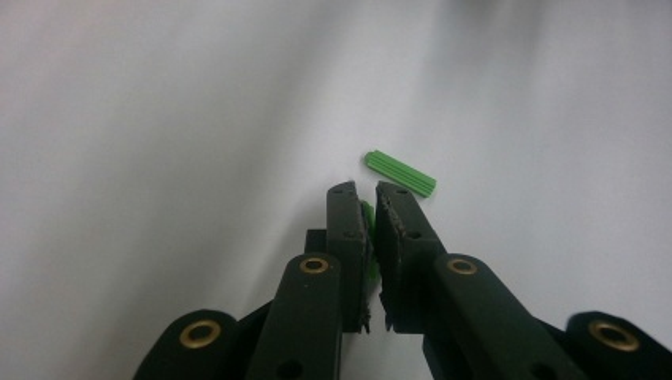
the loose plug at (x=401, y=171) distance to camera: 12.0 cm.
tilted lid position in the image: Not in view.
